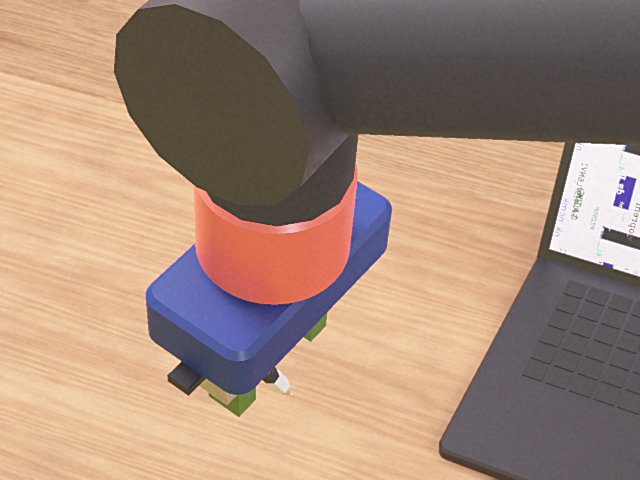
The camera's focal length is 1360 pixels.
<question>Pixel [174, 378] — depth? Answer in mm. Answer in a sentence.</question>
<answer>The distance from the camera to pixel [174, 378] is 611 mm.</answer>
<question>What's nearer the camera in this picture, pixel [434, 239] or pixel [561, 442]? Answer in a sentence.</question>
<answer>In the comparison between pixel [434, 239] and pixel [561, 442], the closer to the camera is pixel [561, 442].</answer>
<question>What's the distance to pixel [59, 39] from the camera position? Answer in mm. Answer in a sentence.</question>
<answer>Pixel [59, 39] has a depth from the camera of 2736 mm.</answer>
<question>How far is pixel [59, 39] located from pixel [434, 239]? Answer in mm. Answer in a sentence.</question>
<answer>The direct distance between pixel [59, 39] and pixel [434, 239] works out to 1731 mm.</answer>
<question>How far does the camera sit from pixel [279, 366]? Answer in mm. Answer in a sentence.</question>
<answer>Pixel [279, 366] appears at a camera distance of 1076 mm.</answer>
